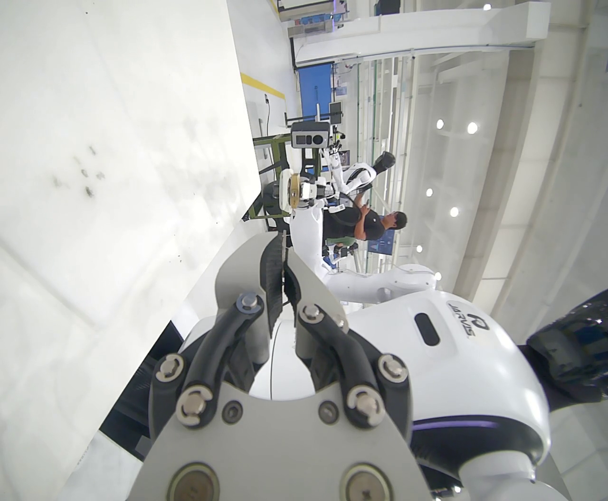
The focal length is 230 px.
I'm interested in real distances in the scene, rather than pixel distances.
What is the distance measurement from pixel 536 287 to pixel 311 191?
5601mm

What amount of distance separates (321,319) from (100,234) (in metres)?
0.269

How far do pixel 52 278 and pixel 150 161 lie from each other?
7.78 inches

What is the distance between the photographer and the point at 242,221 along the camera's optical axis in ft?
7.429

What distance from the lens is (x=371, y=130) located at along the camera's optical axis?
5591 mm

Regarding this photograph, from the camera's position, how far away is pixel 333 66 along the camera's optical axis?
201.01 inches

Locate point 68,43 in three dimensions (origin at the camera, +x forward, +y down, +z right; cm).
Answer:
(19.4, -21.1, -22.0)

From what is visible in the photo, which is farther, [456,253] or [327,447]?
[456,253]

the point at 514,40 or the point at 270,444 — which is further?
the point at 514,40

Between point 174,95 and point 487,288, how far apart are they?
19.583 ft

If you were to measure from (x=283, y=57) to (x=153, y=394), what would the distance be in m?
5.756

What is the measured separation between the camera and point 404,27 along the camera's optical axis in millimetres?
3830

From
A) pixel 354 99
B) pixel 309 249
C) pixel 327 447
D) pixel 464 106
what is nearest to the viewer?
pixel 327 447

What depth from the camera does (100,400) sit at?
0.232 meters

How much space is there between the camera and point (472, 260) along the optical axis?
4605 millimetres

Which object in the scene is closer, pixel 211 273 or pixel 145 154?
pixel 145 154

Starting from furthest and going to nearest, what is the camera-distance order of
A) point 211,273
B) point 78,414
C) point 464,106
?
point 464,106, point 211,273, point 78,414

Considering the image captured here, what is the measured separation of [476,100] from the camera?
13.058ft

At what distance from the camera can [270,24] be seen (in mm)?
3465

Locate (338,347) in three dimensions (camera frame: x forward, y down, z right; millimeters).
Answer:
(76, 31, 17)

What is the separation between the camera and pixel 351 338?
0.261 feet

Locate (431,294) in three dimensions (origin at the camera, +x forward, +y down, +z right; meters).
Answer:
(0.434, 0.080, 0.281)

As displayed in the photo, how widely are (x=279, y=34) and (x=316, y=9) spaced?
872mm
